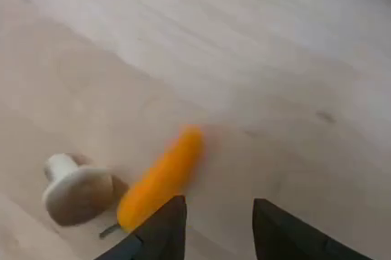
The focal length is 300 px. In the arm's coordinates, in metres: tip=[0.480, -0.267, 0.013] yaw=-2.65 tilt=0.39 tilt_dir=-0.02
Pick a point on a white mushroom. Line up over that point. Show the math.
White mushroom: at (79, 193)
Going straight down, the gripper lands at: (227, 203)
Error right in the image: about -0.056 m
Error up in the image: about 0.003 m
Image right, in the arm's axes = (cos(yaw), sin(yaw)) = (cos(-2.65), sin(-2.65)) = (-0.882, -0.472)
Image up, in the arm's axes = (-sin(yaw), cos(yaw)) = (0.472, -0.882)
Move = error right * image right + error up * image up = -0.056 * (-0.882, -0.472) + 0.003 * (0.472, -0.882) = (0.051, 0.024) m
Target = tip + move = (0.480, -0.267) + (0.051, 0.024) = (0.531, -0.243) m
Distance to move = sqrt(0.051^2 + 0.024^2) = 0.056 m
Lined up before moving (within 0.02 m)? 0.056 >= 0.02, so no
